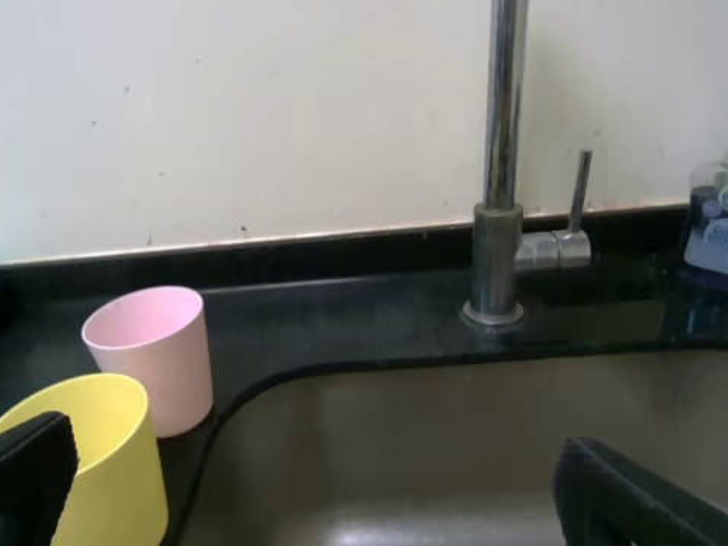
From the lens, the surface at <238, 126> is about 453 millimeters away.
The camera depth at the steel sink at <469, 454> is 431 millimeters.
The camera depth at the faucet at <498, 167> is 375 millimeters.
